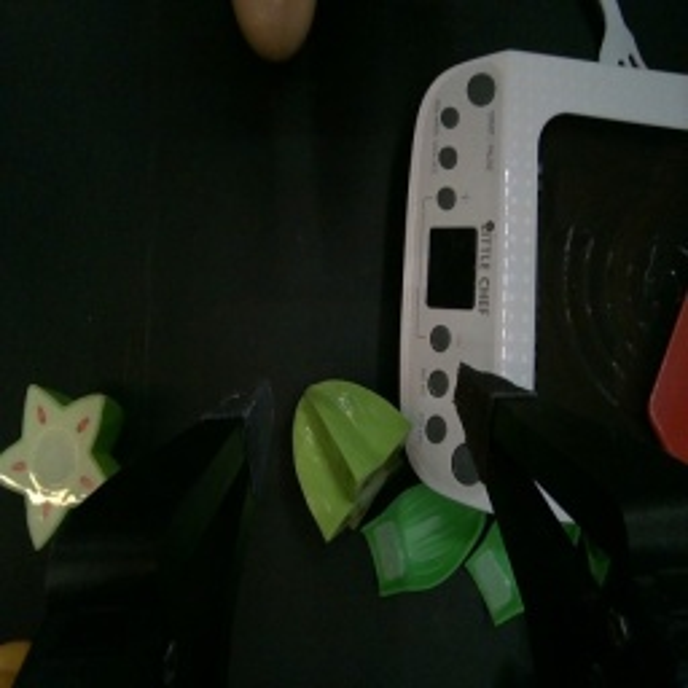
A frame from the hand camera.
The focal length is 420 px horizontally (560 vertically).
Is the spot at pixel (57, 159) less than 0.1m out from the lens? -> no
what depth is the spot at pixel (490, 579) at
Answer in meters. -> 0.199
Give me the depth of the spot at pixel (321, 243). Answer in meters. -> 0.214
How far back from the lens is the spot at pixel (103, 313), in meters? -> 0.208
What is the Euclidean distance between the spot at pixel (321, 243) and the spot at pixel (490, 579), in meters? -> 0.147
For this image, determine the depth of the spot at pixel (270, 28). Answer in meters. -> 0.196
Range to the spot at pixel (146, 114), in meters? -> 0.218
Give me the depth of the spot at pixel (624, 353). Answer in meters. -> 0.190
